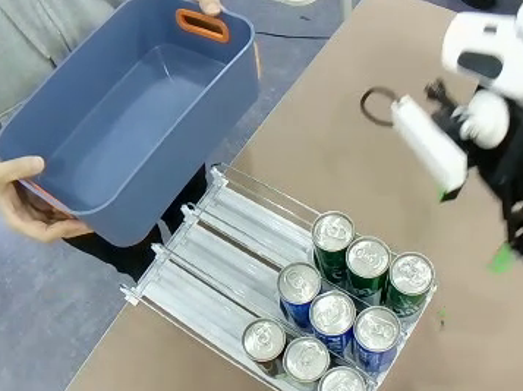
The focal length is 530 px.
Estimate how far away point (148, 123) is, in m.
0.613
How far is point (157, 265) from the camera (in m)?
0.778
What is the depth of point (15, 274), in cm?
185.1
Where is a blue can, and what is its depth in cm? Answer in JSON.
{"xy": [331, 309], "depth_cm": 57.8}
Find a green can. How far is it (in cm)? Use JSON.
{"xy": [413, 271], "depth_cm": 58.3}
